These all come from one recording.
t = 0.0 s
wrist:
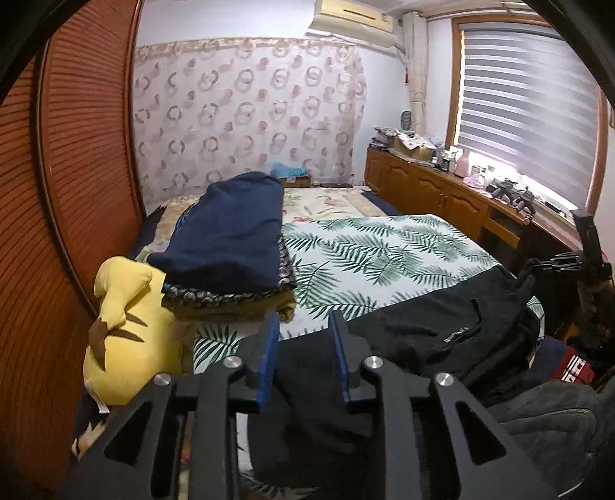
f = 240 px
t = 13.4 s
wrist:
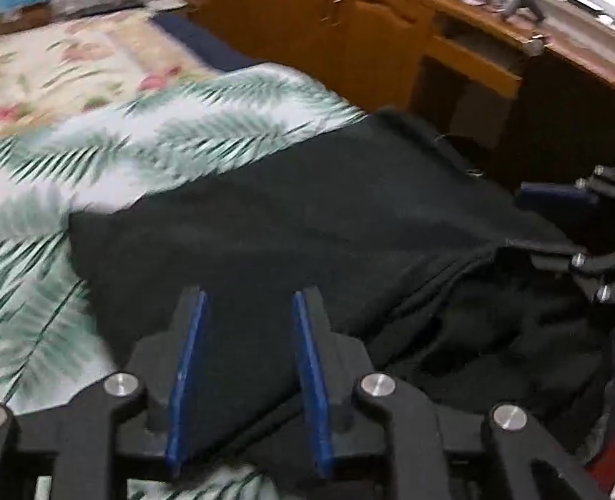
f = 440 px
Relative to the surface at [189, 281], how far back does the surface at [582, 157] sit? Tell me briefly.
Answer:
Around 40.6 cm, I think.
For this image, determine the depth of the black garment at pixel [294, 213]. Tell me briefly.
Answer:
It's about 32.7 cm away.
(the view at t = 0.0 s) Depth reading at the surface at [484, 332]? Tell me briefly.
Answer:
It's roughly 26.2 cm from the lens.
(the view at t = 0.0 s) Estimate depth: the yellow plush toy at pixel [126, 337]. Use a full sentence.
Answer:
The yellow plush toy at pixel [126, 337] sits about 33.6 cm away.
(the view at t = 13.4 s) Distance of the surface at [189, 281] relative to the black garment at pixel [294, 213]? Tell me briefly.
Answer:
Estimated: 9.8 cm.
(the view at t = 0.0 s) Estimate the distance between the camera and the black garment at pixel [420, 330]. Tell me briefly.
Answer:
29.7 cm or so.
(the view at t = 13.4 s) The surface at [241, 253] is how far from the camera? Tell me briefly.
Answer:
Roughly 29.3 cm from the viewpoint.
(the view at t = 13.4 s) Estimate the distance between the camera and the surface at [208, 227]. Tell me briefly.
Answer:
About 30.5 cm.
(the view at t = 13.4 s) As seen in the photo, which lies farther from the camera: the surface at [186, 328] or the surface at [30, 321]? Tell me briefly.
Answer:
The surface at [30, 321] lies farther out.
